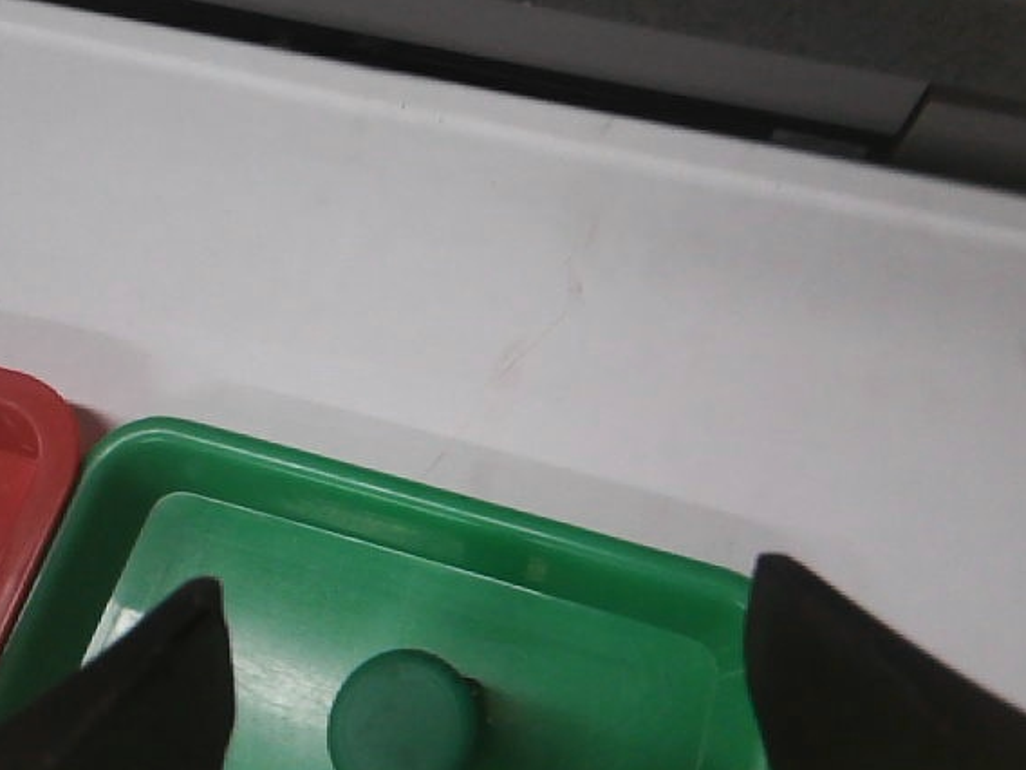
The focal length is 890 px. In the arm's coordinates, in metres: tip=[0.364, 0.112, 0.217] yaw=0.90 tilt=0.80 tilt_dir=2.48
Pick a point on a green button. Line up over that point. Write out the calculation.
Green button: pixel (405, 714)
Where the gripper would land: (510, 743)
Gap right in the picture ≈ -0.026 m
Gap up in the picture ≈ 0.002 m
Picture right, in the arm's axes = (cos(yaw), sin(yaw)) = (cos(0.90), sin(0.90)) = (0.622, 0.783)
Picture up, in the arm's axes = (-sin(yaw), cos(yaw)) = (-0.783, 0.622)
Move = gap right × picture right + gap up × picture up = -0.026 × (0.622, 0.783) + 0.002 × (-0.783, 0.622) = (-0.018, -0.019) m
Goal = tip + move = (0.364, 0.112) + (-0.018, -0.019) = (0.346, 0.093) m
Length of the move = √((-0.018)² + (-0.019)²) = 0.026 m
Already lined up (within 0.02 m)? 0.026 ≥ 0.02, so no
